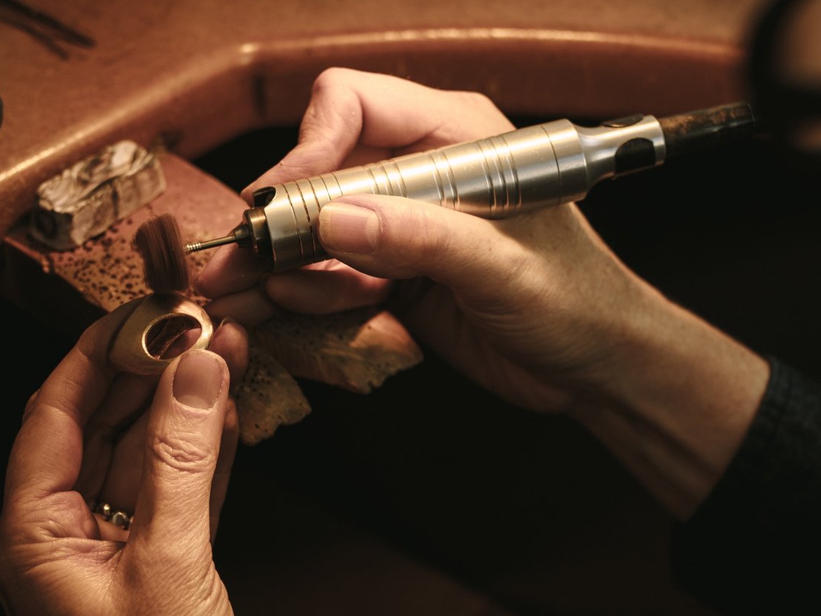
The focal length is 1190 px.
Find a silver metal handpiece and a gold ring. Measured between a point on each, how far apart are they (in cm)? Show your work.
Silver metal handpiece: pixel (479, 175), depth ≈ 34.6 cm
Gold ring: pixel (157, 333), depth ≈ 34.8 cm
Offset across the image ≈ 10.5 cm
Depth offset = 34.8 - 34.6 = 0.2 cm
Distance = sqrt(offset across the image^2 + depth offset^2) = sqrt(10.5^2 + 0.2^2) = 10.5 cm
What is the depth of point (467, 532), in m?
0.518
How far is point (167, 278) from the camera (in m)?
0.342
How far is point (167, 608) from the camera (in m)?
0.315
